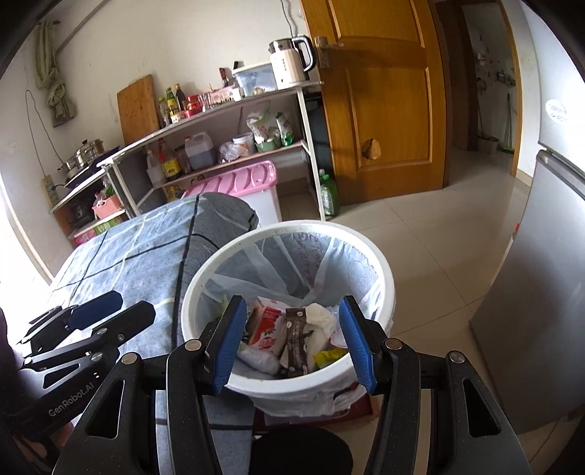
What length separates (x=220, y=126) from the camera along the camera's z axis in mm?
1221

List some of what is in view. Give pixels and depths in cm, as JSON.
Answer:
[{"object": "dark brown sachet", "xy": [296, 342], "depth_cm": 26.3}, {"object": "red carton", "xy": [269, 327], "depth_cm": 27.2}, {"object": "plastic liner bag", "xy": [278, 263], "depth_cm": 36.1}]

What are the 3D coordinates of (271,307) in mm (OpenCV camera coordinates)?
(-25, 77, 272)

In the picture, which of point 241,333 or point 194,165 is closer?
point 241,333

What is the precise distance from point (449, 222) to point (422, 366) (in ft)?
4.16

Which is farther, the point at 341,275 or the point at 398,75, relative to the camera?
the point at 398,75

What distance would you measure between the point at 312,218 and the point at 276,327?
1033mm

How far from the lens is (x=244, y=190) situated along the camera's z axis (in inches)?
38.66

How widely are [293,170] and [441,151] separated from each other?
98.8 cm

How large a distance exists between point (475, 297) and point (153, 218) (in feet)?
3.64

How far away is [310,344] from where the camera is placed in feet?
0.86

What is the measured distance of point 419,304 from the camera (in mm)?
714

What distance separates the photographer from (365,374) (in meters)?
0.07

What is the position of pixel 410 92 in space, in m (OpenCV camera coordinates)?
(0.652, -0.839, 0.890)

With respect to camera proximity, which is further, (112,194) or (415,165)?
(415,165)

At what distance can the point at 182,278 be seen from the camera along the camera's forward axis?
0.944ft

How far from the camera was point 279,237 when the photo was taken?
342mm

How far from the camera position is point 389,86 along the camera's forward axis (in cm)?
87.9
